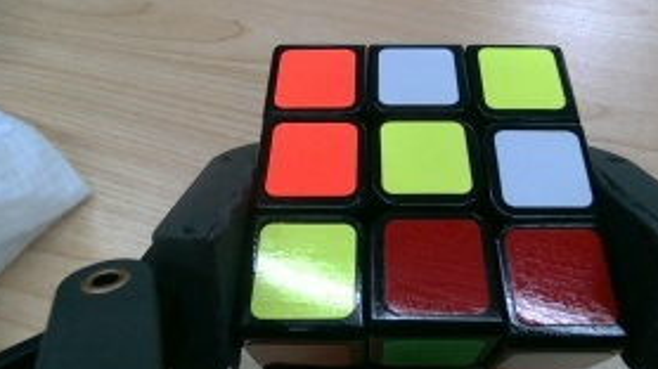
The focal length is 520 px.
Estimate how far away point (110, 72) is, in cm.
18.5
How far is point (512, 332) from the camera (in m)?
0.07
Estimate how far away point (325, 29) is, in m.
0.20
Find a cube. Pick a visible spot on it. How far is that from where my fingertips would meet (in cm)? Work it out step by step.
Where the fingertips would meet: at (413, 178), depth ~ 11.2 cm
Cube: at (429, 180), depth ~ 8.1 cm
Forward = object depth - fingertip depth = 8.1 - 11.2 = -3.1 cm
Right of the fingertips ~ 0.0 cm
Down from the fingertips ~ -0.1 cm
Distance = sqrt(forward**2 + right**2 + down**2) = sqrt((-3.1)**2 + 0.0**2 + (-0.1)**2) = 3.1 cm
